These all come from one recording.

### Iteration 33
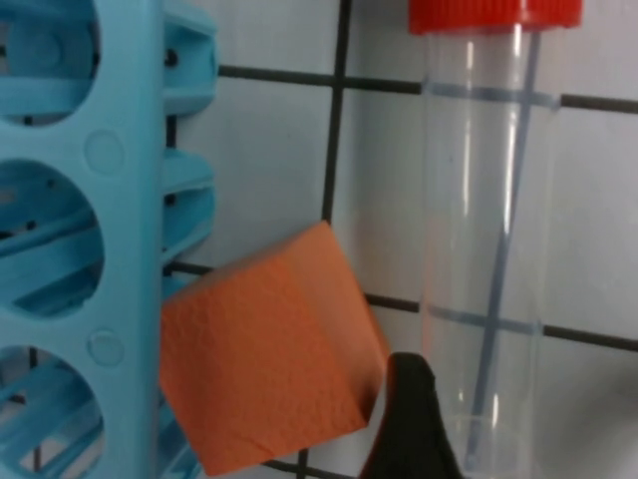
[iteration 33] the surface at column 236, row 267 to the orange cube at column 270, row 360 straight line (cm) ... 2.1

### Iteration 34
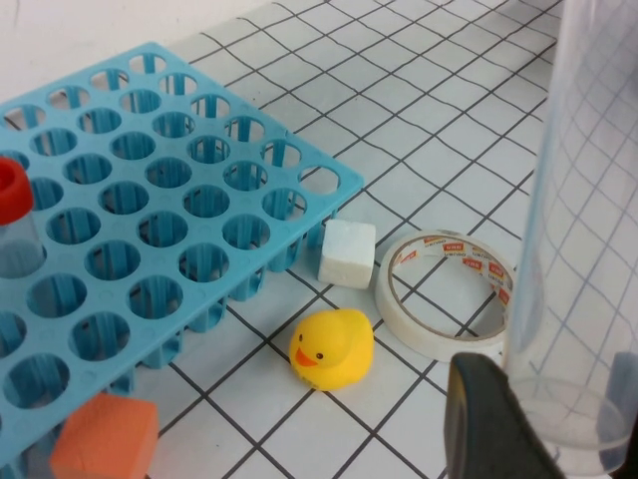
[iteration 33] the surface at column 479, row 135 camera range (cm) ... 10.7
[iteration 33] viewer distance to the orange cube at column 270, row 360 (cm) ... 10.7

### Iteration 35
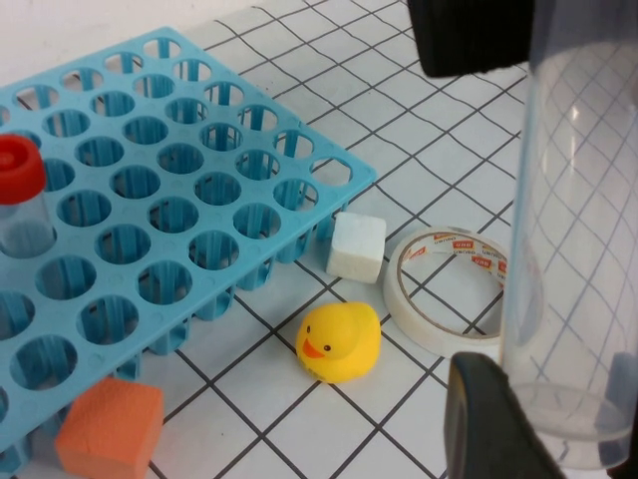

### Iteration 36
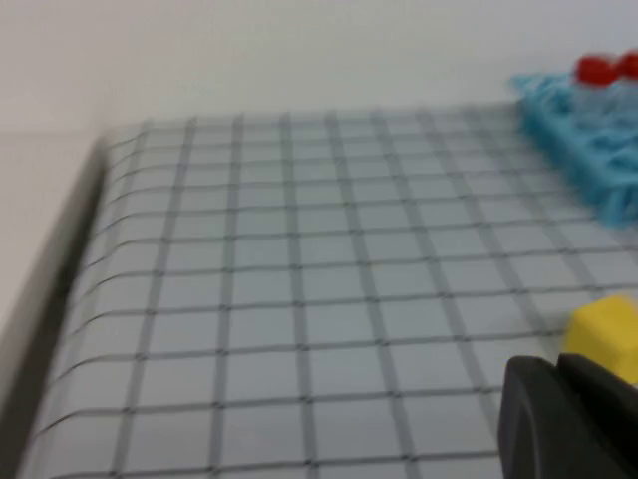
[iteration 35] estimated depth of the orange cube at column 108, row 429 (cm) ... 26.1
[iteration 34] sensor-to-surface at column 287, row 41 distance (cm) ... 58.2
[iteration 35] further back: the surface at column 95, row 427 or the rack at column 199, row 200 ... rack at column 199, row 200
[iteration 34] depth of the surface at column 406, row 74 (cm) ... 56.9
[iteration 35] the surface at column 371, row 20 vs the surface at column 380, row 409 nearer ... surface at column 380, row 409
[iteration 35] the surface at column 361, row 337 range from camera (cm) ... 32.2
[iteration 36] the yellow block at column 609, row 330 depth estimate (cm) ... 31.6
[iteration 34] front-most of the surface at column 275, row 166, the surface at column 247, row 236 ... surface at column 247, row 236
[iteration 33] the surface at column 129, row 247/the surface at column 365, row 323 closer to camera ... surface at column 129, row 247
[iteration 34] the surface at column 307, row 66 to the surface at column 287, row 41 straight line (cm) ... 4.5
